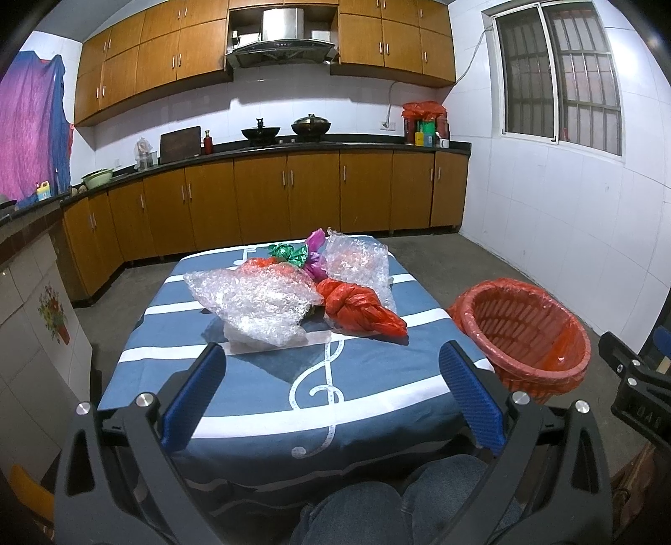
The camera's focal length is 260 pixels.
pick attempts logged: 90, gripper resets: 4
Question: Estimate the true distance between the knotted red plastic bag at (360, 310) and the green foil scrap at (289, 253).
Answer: roughly 6.8 inches

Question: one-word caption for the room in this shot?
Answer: Kitchen

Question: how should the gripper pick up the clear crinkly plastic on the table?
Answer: Pinch a bunched-up fold firmly and lift slowly, since it's light and slippery.

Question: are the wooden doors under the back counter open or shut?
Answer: The wooden doors under the back counter are shut.

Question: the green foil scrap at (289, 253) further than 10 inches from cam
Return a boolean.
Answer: true

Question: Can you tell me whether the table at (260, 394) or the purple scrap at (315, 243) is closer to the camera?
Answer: the table

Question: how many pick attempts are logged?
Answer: 90 pick attempts are logged.

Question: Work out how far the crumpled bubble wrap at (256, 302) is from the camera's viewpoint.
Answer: roughly 12.9 inches

